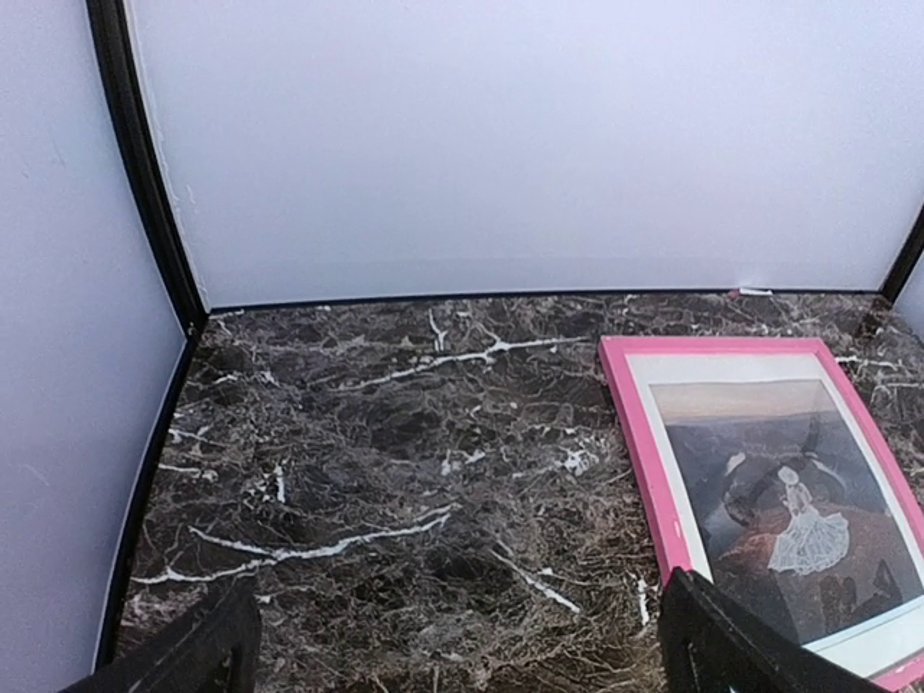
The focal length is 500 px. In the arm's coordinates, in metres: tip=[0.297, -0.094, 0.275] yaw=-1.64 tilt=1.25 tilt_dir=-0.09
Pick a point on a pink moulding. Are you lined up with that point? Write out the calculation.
Pink moulding: pixel (661, 516)
Going straight down, the gripper lands: below the image
Error right in the image ≈ 0.181 m
Error up in the image ≈ 0.148 m
Image right, in the arm's axes = (cos(yaw), sin(yaw)) = (cos(-1.64), sin(-1.64)) = (-0.069, -0.998)
Image up, in the arm's axes = (-sin(yaw), cos(yaw)) = (0.998, -0.069)
Move = error right × image right + error up × image up = 0.181 × (-0.069, -0.998) + 0.148 × (0.998, -0.069) = (0.135, -0.191) m
Goal = tip + move = (0.297, -0.094) + (0.135, -0.191) = (0.432, -0.285) m
Distance to move = √(0.135² + (-0.191)²) = 0.234 m
Lined up (within 0.02 m)? 0.234 ≥ 0.02, so no
